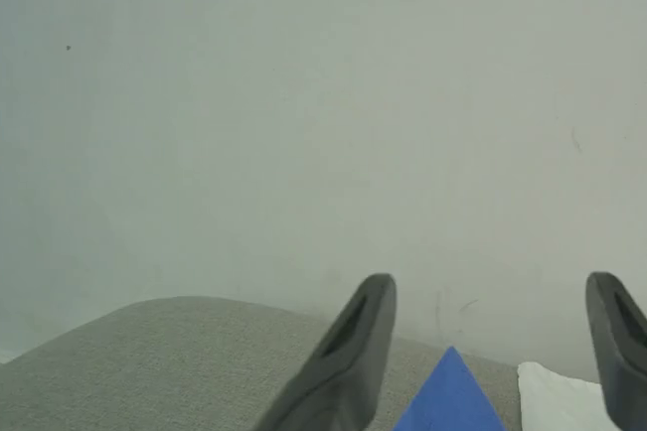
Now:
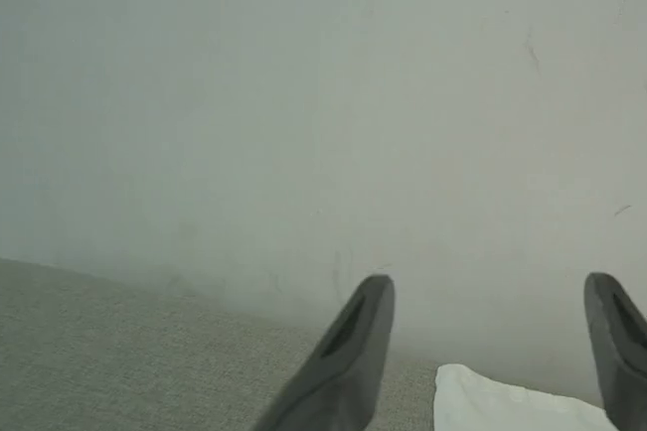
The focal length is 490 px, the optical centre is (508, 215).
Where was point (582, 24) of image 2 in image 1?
[611, 118]
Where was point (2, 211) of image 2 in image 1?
[199, 268]
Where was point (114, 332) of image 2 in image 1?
[311, 333]
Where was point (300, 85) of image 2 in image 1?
[417, 171]
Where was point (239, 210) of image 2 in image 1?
[370, 261]
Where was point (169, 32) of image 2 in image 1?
[331, 140]
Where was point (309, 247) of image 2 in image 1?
[419, 288]
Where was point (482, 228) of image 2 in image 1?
[547, 268]
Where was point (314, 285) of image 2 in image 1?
[421, 317]
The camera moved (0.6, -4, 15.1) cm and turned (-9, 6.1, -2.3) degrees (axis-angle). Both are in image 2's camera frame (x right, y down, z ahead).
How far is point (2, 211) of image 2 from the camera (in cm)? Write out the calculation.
In image 1: (199, 268)
Lens distortion: too large to triangulate
Depth ≈ 43.8 cm
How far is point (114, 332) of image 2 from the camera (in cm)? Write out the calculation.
In image 1: (311, 333)
Lens distortion: too large to triangulate
Depth ≈ 28.7 cm
